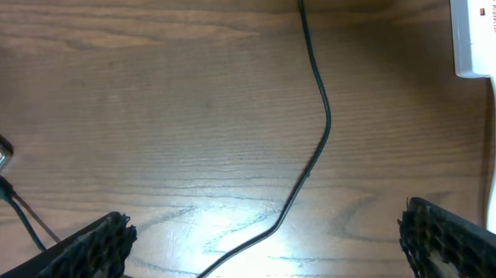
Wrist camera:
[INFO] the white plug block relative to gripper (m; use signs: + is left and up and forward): -0.217, 0.075, 0.212
